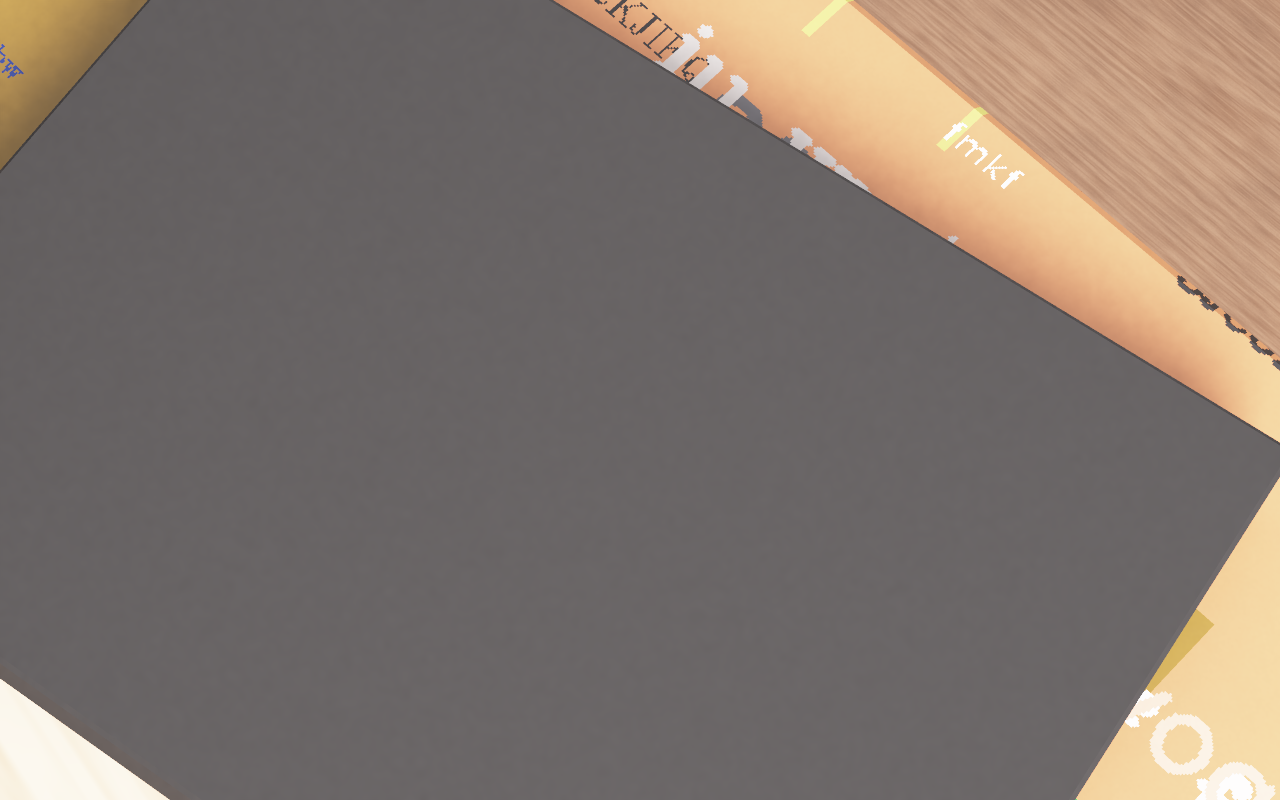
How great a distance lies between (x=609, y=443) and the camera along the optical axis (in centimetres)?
39.6

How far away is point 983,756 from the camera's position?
378 millimetres

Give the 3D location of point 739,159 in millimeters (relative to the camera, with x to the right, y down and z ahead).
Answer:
(16, -39, 414)

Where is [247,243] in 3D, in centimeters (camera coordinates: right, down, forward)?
(-6.3, -2.5, 40.8)

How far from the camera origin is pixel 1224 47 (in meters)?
1.265

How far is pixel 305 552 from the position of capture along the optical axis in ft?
1.278

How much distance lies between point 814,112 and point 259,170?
100 mm

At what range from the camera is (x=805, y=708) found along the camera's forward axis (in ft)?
1.249

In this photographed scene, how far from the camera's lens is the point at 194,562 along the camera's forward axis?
15.32 inches

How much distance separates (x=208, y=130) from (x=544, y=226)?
58 mm

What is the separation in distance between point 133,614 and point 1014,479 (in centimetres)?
13.6

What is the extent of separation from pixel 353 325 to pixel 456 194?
1.10 inches

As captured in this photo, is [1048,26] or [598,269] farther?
[1048,26]

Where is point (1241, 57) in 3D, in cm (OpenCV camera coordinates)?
(29.8, -17.0, 126.3)

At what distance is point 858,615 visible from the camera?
0.386 m

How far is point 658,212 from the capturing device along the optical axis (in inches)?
16.16

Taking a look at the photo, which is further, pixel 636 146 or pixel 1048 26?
pixel 1048 26

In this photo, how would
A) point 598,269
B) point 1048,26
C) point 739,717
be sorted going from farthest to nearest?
point 1048,26
point 598,269
point 739,717

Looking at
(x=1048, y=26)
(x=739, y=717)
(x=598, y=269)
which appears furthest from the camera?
(x=1048, y=26)

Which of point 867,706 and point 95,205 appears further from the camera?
point 95,205

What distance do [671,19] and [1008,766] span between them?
6.00 inches

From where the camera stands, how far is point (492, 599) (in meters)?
0.387

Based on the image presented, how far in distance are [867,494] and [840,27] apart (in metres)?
0.101
